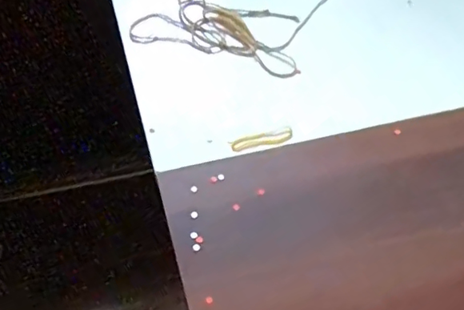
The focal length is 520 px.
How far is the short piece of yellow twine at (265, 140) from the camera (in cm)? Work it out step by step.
Edges: (230, 145), (292, 134)
Real span ≈ 5.5 cm
Apparent span = √((292 − 230)² + (145 − 134)²) = 63 px
Depth = focal length × real span / apparent span = 520 × 5.5 / 63 = 45.4 cm
